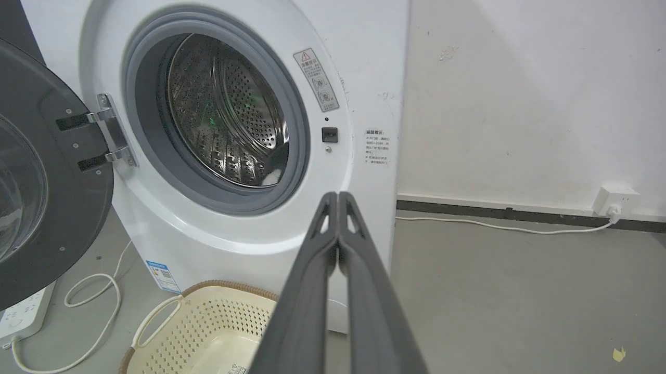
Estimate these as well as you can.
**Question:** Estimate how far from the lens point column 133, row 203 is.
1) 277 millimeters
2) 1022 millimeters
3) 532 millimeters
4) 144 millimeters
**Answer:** 3

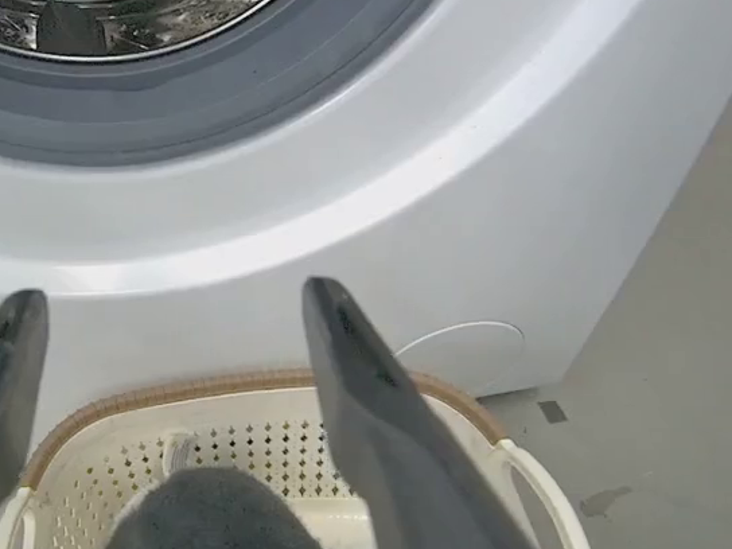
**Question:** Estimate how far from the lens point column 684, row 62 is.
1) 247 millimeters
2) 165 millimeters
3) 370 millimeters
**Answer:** 3

